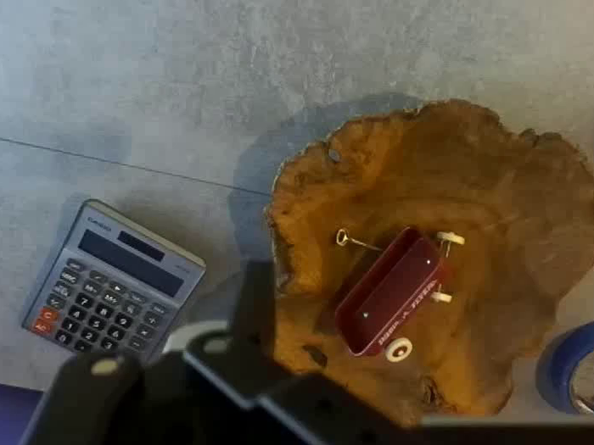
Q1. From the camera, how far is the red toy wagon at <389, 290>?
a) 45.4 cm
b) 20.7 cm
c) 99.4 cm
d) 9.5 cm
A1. a

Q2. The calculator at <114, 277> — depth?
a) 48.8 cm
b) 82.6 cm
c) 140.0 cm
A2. a

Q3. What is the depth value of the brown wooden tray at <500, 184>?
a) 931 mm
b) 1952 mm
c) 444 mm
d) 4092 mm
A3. c

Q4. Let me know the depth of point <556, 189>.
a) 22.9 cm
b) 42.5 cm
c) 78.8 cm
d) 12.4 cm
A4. b

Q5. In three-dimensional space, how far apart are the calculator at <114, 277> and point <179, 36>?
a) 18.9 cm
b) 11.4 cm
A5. a

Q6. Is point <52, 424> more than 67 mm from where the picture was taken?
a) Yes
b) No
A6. a

